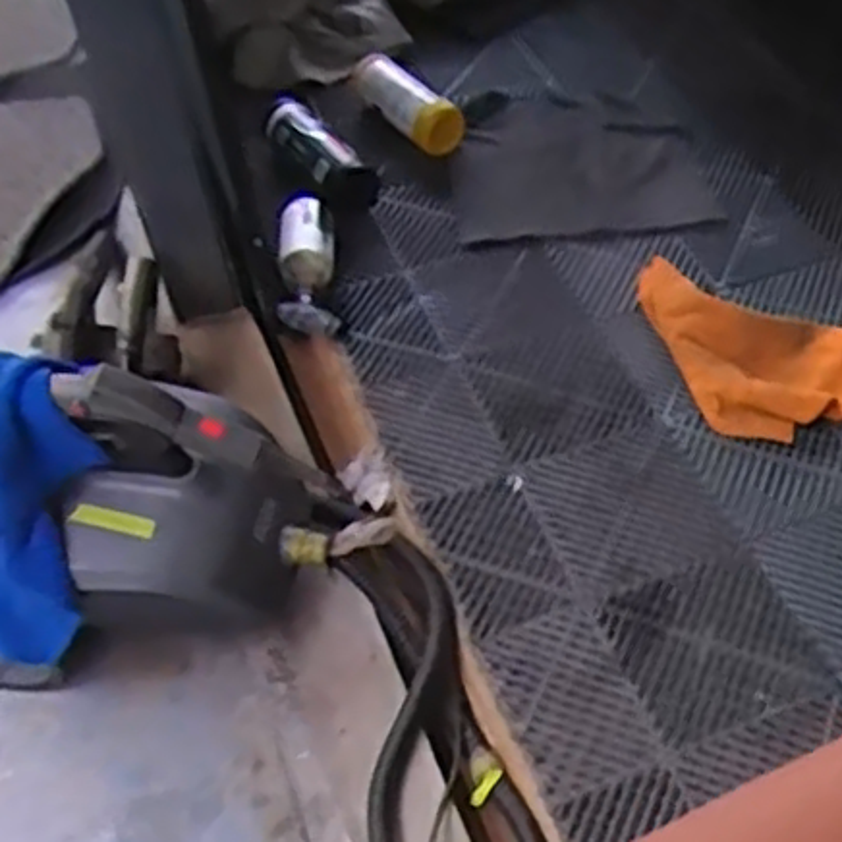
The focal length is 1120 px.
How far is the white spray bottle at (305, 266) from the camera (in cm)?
151.0
